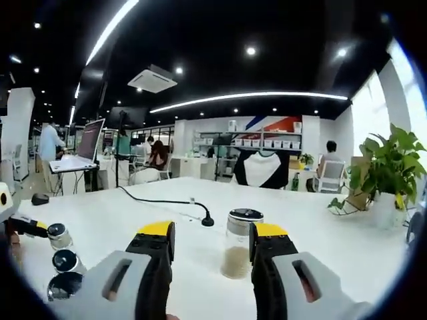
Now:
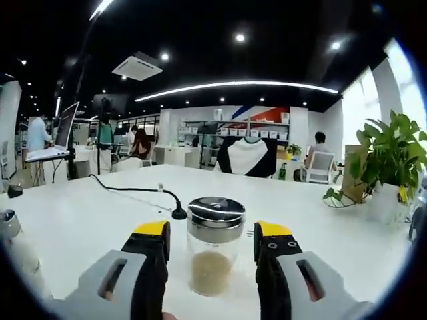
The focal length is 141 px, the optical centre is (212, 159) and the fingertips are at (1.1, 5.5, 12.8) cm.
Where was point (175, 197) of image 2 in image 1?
[205, 208]
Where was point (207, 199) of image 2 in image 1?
[240, 209]
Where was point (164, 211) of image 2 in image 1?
[194, 220]
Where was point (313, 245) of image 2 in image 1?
[315, 249]
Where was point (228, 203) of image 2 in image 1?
[253, 212]
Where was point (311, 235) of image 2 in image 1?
[316, 240]
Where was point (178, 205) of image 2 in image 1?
[207, 214]
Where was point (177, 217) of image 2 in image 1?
[206, 224]
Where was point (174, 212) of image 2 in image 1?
[204, 220]
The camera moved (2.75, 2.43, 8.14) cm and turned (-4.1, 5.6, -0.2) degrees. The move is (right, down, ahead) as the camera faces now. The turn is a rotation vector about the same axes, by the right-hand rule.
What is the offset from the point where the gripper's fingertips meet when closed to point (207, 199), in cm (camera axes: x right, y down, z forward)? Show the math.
In image 1: (240, 209)
Lens distortion: too large to triangulate
Depth ~ 14.2 cm
Right of the camera = (x - centre x) * depth / focal length = (207 - 212) * 14.2 / 141 = -0.5 cm
Down from the camera = (y - centre y) * depth / focal length = (199 - 159) * 14.2 / 141 = 4.0 cm
Offset = (right, down, depth) - fingertips = (-0.5, 4.0, 14.2) - (1.1, 5.5, 12.8) = (-1.6, -1.5, 1.4) cm
Between the fingers? maybe
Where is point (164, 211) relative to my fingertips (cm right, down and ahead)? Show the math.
In image 1: (194, 220)
Lens distortion: too large to triangulate
Depth ~ 33.4 cm
Right of the camera ~ -12.4 cm
Down from the camera ~ 13.5 cm
Offset = (right, down, depth) - fingertips = (-12.4, 13.5, 33.4) - (1.1, 5.5, 12.8) = (-13.5, 8.0, 20.6) cm
Between the fingers? no
